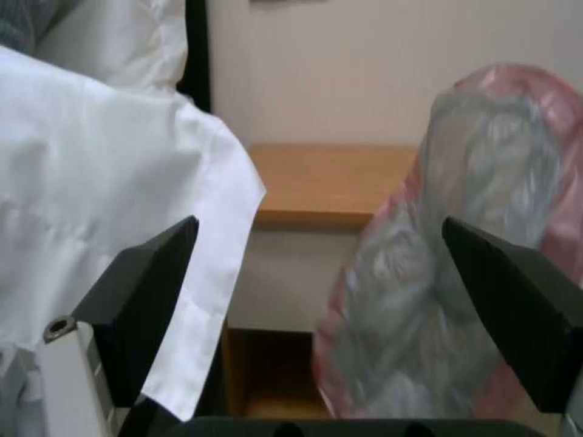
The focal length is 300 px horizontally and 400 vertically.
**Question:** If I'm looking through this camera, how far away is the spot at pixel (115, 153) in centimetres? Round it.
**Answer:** 15 centimetres

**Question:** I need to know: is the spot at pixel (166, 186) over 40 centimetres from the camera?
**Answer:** No

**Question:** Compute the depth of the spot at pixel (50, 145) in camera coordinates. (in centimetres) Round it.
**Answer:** 14 centimetres

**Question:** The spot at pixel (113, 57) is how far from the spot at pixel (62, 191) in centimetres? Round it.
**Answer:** 39 centimetres

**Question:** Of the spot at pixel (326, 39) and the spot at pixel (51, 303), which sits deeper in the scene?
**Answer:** The spot at pixel (326, 39)

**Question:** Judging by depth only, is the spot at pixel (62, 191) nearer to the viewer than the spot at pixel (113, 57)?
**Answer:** Yes

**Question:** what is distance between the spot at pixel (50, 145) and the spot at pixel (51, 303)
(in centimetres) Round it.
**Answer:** 6 centimetres

